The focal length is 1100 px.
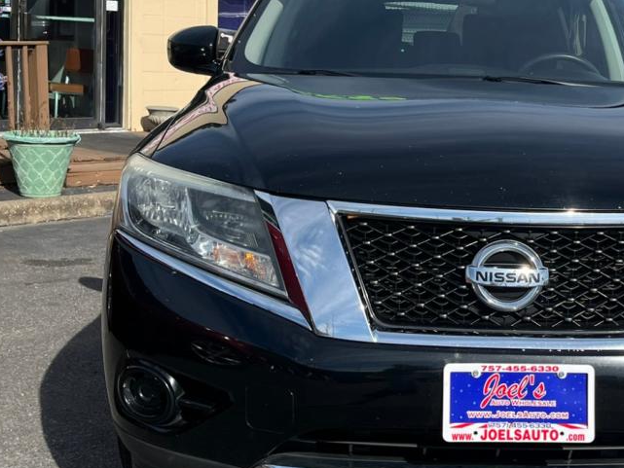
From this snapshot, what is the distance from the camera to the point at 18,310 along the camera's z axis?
5.39 metres

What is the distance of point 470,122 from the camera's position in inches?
110

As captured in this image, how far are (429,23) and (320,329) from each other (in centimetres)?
176

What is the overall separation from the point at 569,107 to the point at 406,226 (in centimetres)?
88

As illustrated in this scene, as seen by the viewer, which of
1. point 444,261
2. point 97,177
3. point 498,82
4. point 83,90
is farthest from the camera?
point 83,90

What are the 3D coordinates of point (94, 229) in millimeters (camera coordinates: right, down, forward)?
(-1455, -44, 7712)

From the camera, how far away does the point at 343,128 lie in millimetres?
2745

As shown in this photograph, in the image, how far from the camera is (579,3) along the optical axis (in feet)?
13.2

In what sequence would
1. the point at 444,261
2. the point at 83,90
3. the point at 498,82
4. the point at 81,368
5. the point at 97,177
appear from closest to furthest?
the point at 444,261, the point at 498,82, the point at 81,368, the point at 97,177, the point at 83,90

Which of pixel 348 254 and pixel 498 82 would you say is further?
pixel 498 82

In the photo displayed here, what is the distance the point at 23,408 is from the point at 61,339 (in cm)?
86

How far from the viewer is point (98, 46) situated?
43.0 feet

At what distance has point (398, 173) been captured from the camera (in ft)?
8.11

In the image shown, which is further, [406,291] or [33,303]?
[33,303]

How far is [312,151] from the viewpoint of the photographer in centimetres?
260

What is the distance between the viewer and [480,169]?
8.09 feet

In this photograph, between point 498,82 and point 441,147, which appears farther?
point 498,82

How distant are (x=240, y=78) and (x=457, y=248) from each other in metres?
1.45

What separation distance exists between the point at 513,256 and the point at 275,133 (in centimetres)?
72

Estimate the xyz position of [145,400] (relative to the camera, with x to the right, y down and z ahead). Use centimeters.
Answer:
(-37, 37, 258)

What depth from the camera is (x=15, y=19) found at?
12182 millimetres

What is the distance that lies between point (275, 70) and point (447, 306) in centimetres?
152

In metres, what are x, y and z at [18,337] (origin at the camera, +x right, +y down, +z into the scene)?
(-1.25, 0.43, 4.96)
